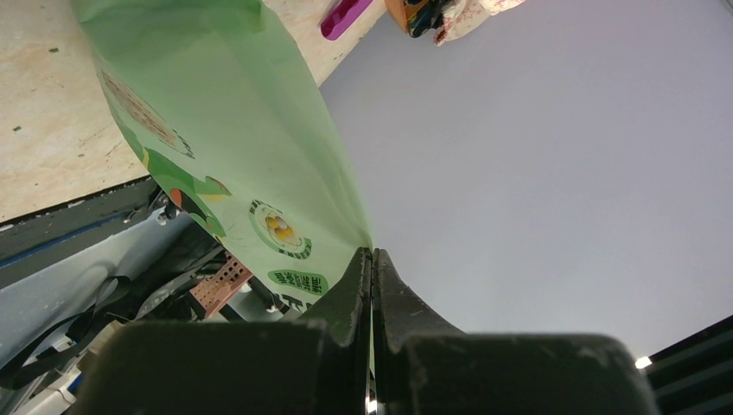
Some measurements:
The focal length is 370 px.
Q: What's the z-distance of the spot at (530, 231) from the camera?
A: ~81.1 cm.
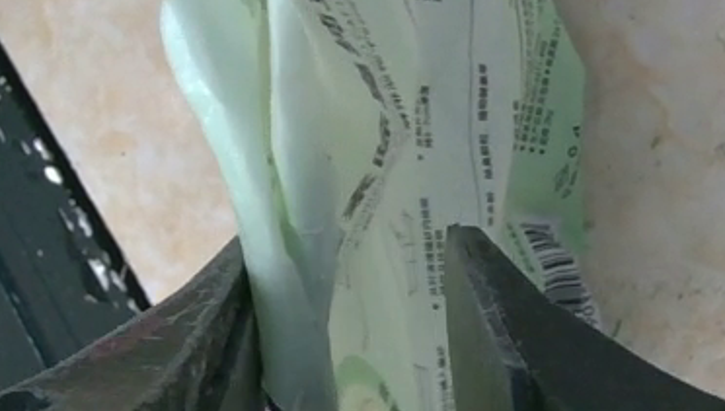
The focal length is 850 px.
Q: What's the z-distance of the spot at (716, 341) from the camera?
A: ~34.4 cm.
